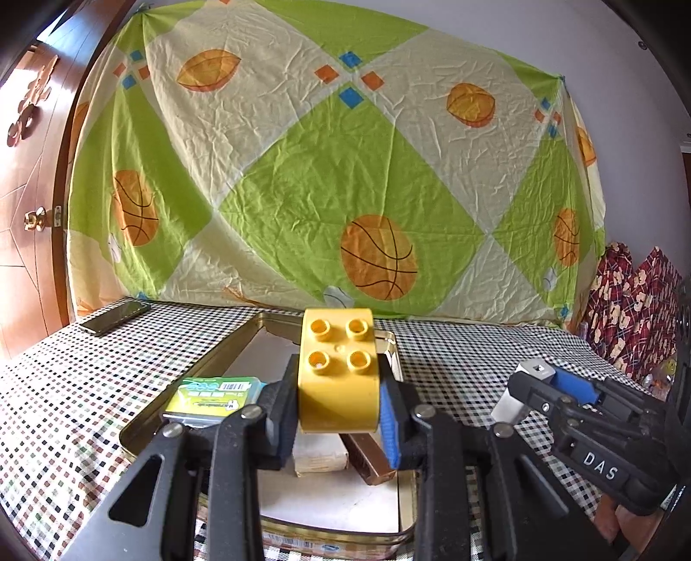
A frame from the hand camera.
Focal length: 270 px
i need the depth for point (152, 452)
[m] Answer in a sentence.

The range from the camera to point (152, 452) is 0.050m.

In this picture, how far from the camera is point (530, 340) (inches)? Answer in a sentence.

Point (530, 340) has a depth from the camera of 18.8in.

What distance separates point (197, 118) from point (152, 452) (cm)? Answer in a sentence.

The Euclidean distance from point (197, 118) to point (152, 452) measures 54.6cm.

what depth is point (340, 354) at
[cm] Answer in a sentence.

From where the picture was taken, point (340, 354) is about 10.5cm away.

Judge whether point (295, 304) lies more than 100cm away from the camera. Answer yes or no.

no

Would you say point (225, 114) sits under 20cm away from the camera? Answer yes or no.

no

